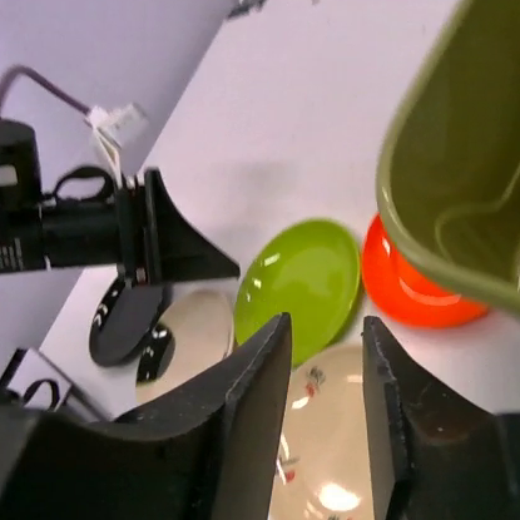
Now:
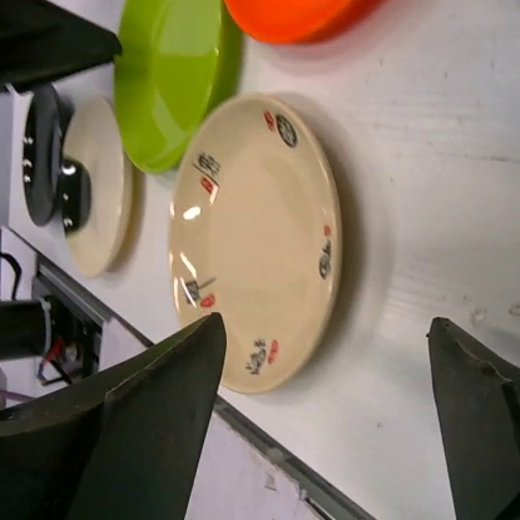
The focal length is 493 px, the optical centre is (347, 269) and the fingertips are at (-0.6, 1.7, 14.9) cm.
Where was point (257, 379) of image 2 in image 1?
out of view
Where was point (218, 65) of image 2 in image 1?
[347, 315]
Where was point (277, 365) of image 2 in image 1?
out of view
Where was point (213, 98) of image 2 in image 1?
[335, 334]
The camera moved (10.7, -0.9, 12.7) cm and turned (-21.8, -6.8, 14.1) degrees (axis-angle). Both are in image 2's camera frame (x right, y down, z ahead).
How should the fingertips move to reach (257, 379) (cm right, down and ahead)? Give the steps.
In image 1: out of view, so can't triangulate
Depth ~ 24.9 cm
Right of the camera = (x - centre x) * depth / focal length = (257 - 347) * 24.9 / 493 = -4.5 cm
Down from the camera = (y - centre y) * depth / focal length = (379 - 269) * 24.9 / 493 = 5.6 cm
From the fingertips = (right, down, depth) - fingertips = (-4.5, 5.6, 24.9) - (-0.6, 1.7, 14.9) = (-3.9, 3.9, 10.0) cm
Would the fingertips close on that exact spot? no
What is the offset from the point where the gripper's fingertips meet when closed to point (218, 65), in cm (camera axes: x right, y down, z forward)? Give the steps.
In image 1: (347, 315)
Lens distortion: small
With the camera's turn undone = (347, 315) rotated by (21.8, 6.8, -14.1) degrees = (395, 116)
Disparity in x = 395 - 218 = 177 px
Pixels from centre = 395 - 347 = 48 px
Depth = (focal length * move right - pixels from centre * move ahead) / disparity = (493 * 10.7 - 48 * 12.7) / 177 = (5275.1 - 609.6) / 177 = 4665.5 / 177 = 26.4 cm
Right of the camera = (x - centre x) * depth / focal length = (218 - 347) * 26.4 / 493 = -6.9 cm
Down from the camera = (y - centre y) * depth / focal length = (65 - 269) * 26.4 / 493 = -10.9 cm
From the fingertips = (right, down, depth) - fingertips = (-6.9, -10.9, 26.4) - (-0.6, 1.7, 14.9) = (-6.3, -12.6, 11.5) cm
Would the fingertips close on that exact spot? no
